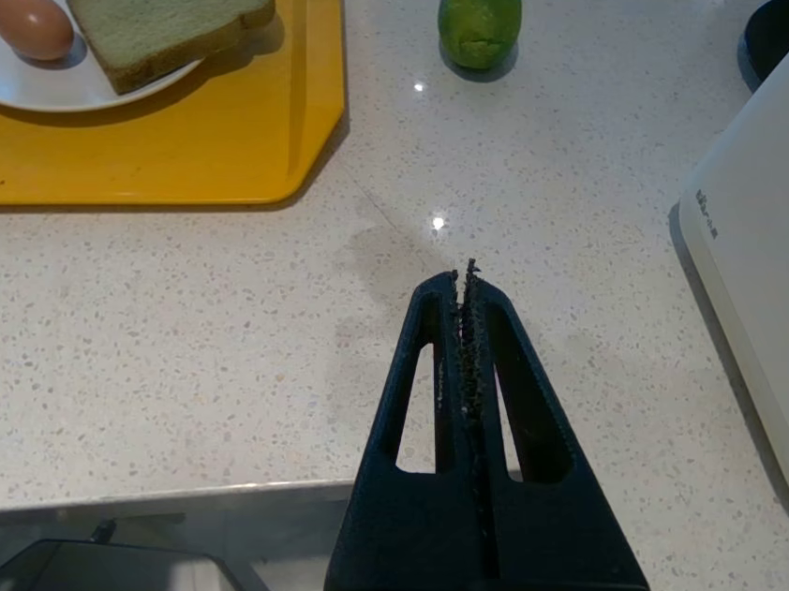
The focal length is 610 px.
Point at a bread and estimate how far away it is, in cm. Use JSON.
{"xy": [154, 27], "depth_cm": 40.9}
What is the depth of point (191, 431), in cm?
31.3
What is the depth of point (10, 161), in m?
0.385
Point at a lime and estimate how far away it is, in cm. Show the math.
Pixel: (478, 30)
Endpoints: (439, 28), (519, 28)
Span in the image = 519 − 439 = 80 px
Physical span ≈ 5.8 cm
Distance = focal length × physical span / span in the image = 610 × 5.8 / 80 = 44.2 cm
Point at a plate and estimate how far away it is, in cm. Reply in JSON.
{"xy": [62, 86], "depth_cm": 40.9}
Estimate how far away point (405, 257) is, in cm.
37.9
